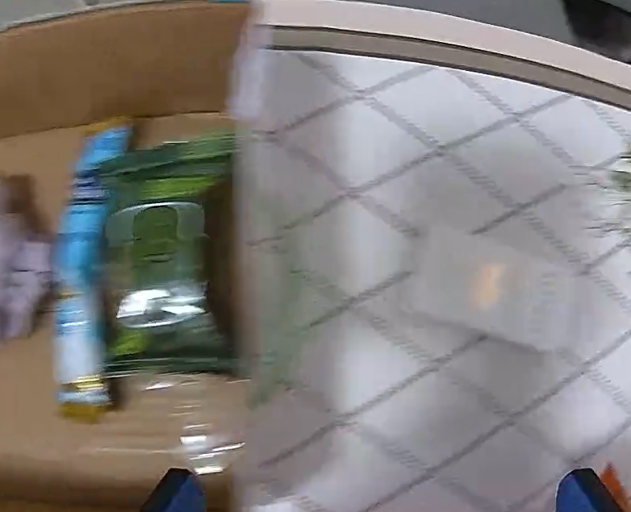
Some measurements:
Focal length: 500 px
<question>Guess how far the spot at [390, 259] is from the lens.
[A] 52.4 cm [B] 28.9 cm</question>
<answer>B</answer>
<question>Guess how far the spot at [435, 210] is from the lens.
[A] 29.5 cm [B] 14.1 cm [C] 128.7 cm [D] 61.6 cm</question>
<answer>A</answer>
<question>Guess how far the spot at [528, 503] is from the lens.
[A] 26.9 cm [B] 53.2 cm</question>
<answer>A</answer>
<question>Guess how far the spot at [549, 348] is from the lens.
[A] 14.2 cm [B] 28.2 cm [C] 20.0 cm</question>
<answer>B</answer>
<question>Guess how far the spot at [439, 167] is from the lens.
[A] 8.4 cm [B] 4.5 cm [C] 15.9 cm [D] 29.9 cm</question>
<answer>D</answer>
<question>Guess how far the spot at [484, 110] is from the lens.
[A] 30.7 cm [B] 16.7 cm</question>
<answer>A</answer>
